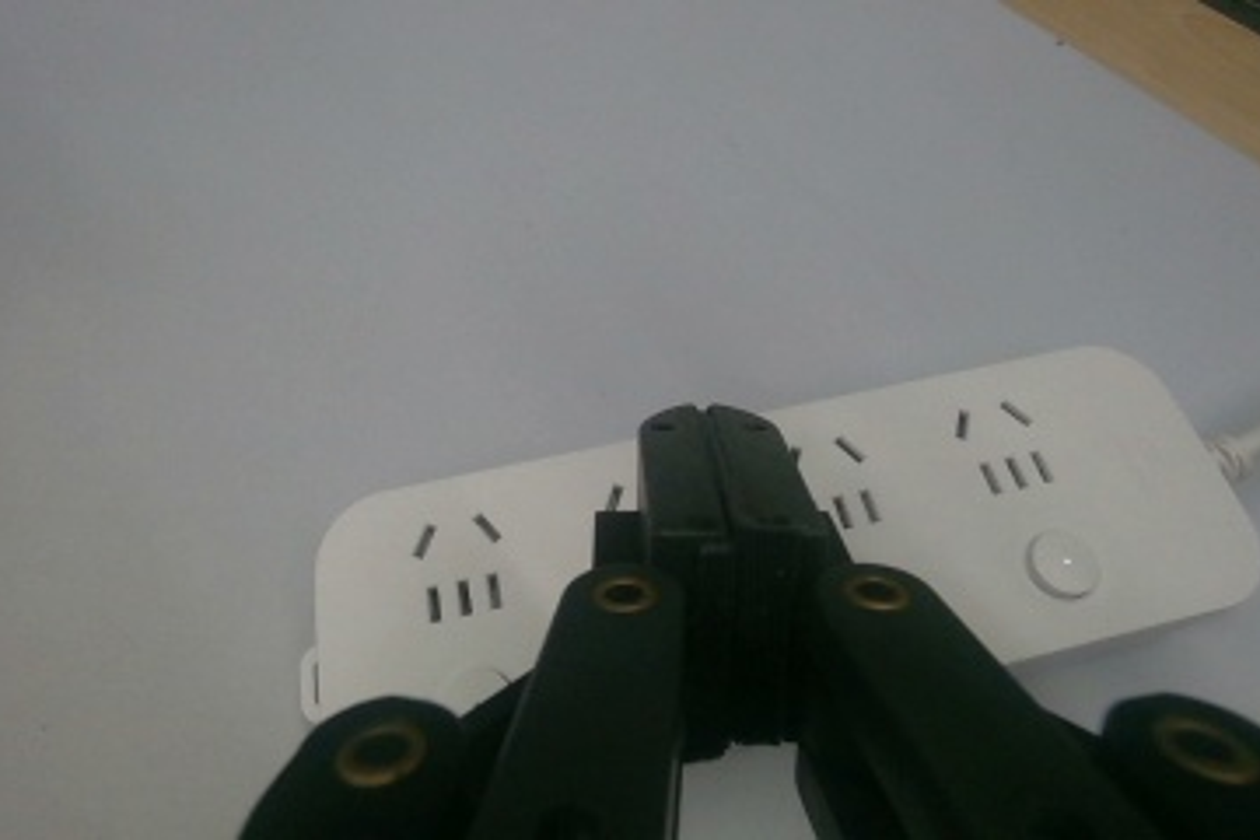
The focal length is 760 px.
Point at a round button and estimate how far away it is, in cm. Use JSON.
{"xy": [1058, 554], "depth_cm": 15.9}
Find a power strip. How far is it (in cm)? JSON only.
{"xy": [1020, 477], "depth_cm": 16.9}
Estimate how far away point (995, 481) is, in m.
0.169
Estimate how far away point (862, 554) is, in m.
0.161
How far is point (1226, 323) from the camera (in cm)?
22.2
